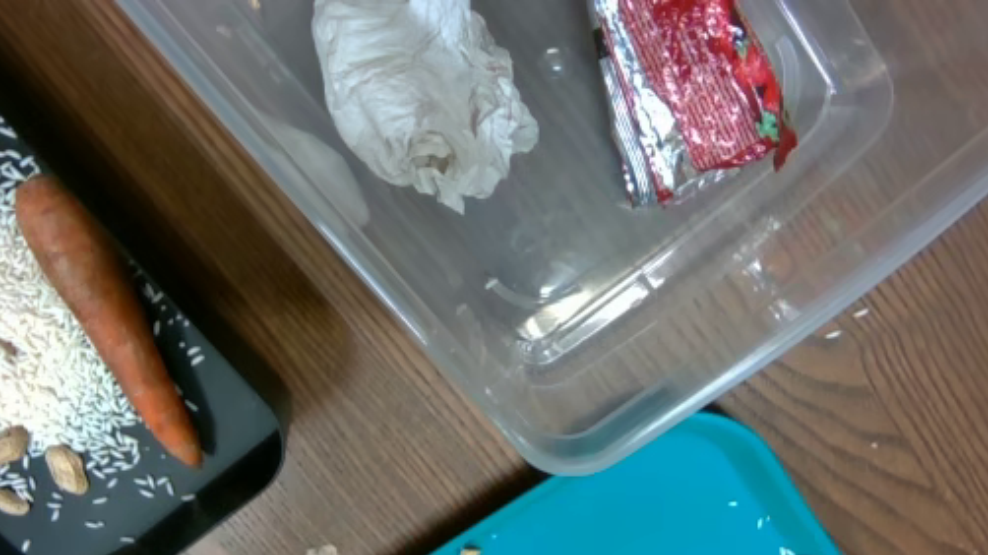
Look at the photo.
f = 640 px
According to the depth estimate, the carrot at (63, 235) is 23.1 cm from the camera.
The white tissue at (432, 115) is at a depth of 21.0 cm.
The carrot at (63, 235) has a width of 2.2 cm.
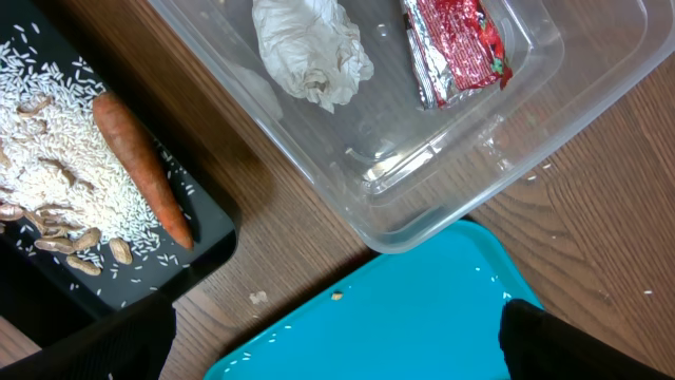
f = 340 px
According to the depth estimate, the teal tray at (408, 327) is 31.0 cm from the camera.
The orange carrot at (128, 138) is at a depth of 23.4 cm.
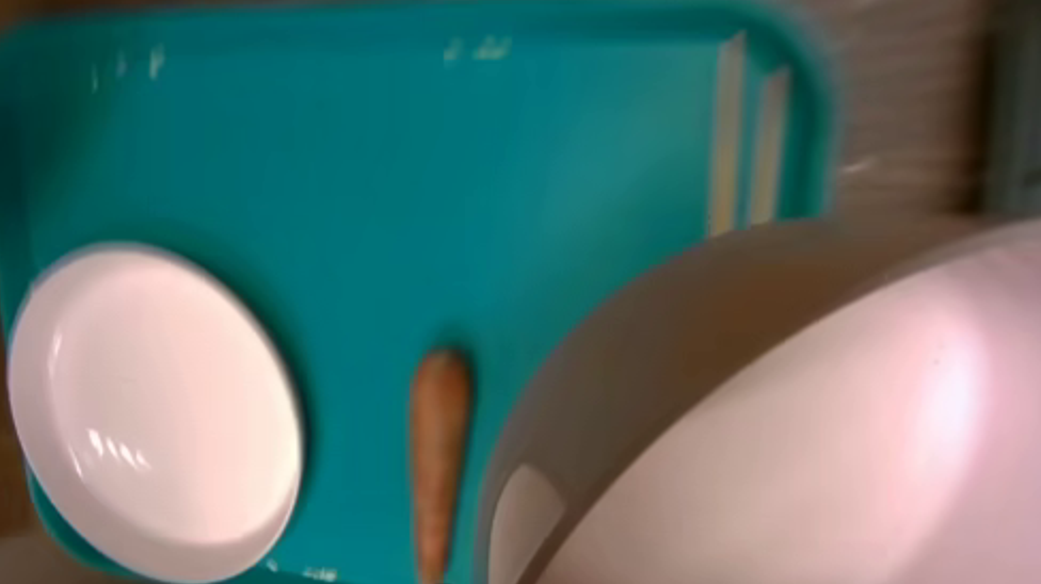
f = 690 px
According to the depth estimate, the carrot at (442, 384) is 30.8 cm from the camera.
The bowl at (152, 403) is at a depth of 38.1 cm.
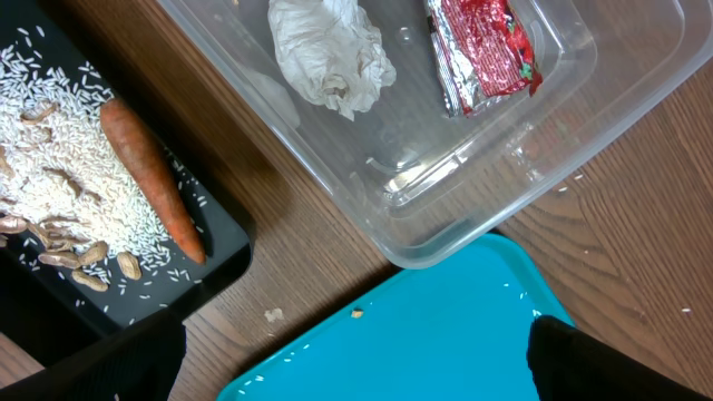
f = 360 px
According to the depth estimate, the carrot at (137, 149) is 23.5 cm from the camera.
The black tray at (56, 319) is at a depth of 28.2 cm.
